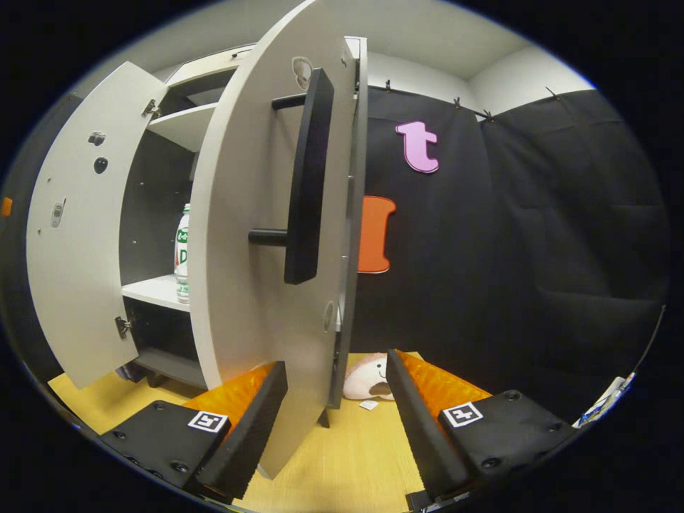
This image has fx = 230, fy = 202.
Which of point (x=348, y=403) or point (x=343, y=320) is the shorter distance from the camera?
point (x=343, y=320)
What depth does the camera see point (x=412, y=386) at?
Somewhere near 9.5 cm.
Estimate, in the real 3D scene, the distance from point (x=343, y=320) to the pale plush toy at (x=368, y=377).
Roughly 35.4 cm.
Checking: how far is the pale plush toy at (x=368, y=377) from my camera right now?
That's 57.9 cm.
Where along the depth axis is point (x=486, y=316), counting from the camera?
Maybe 92.5 cm.
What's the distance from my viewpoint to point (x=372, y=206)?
Point (x=372, y=206) sits about 89.8 cm away.
